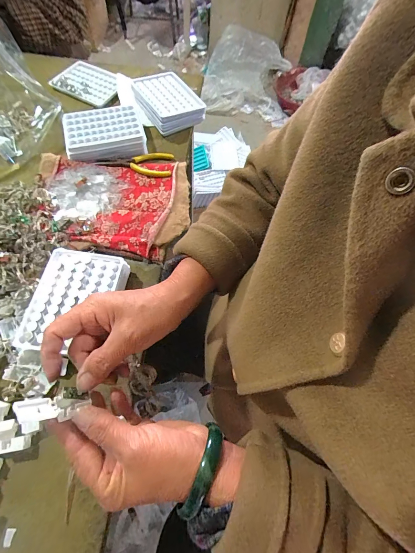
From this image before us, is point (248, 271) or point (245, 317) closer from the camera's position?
point (245, 317)

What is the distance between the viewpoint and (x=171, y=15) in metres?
2.00

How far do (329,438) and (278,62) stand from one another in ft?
6.73

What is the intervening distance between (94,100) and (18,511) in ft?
2.06

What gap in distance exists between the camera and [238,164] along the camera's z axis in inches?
39.82

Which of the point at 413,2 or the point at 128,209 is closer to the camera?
the point at 413,2

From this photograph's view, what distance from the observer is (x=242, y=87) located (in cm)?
165.2

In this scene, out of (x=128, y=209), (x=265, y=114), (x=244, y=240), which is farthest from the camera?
(x=265, y=114)

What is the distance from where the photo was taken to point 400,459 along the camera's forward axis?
0.512 feet

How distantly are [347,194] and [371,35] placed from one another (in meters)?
0.09

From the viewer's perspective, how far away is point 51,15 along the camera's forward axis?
69.2cm

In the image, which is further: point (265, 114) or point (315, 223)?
point (265, 114)

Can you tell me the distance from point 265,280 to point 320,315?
0.05m

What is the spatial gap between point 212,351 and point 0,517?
278 mm

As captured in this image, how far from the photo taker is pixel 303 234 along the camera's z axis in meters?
0.20

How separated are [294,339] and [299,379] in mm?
28

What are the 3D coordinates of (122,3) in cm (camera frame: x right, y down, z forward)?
(-62.7, -201.6, 206.1)

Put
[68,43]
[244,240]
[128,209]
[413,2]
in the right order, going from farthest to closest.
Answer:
[68,43] → [128,209] → [244,240] → [413,2]

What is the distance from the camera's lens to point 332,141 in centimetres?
17.9

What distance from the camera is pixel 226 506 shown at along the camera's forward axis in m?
0.21

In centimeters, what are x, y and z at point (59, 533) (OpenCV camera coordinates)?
(-14.3, 24.8, 27.0)

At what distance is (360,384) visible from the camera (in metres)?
0.18

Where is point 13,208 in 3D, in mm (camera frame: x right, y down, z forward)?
(-282, -99, 406)
